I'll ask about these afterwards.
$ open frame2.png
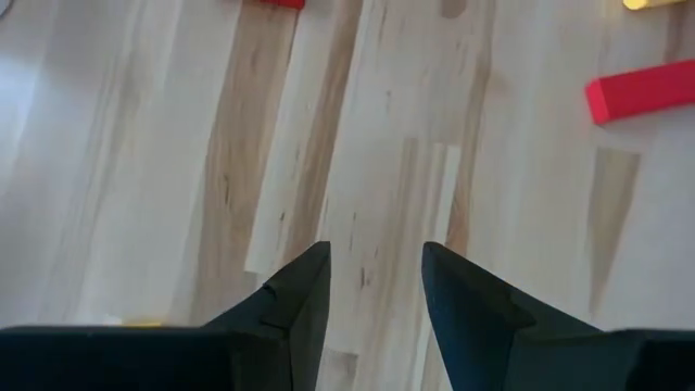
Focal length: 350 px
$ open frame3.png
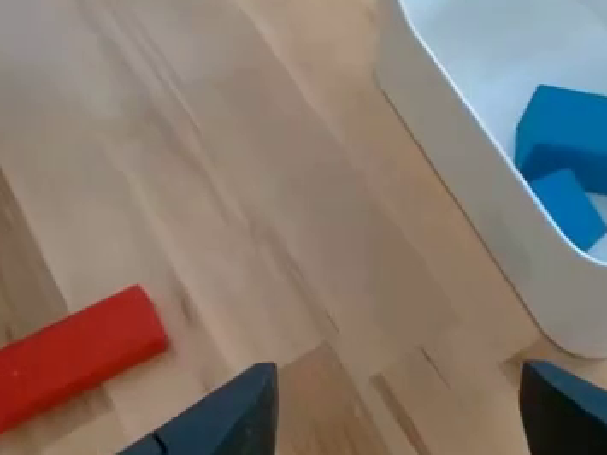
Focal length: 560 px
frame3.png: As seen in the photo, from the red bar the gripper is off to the right.
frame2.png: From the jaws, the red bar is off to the right as seen in the photo.
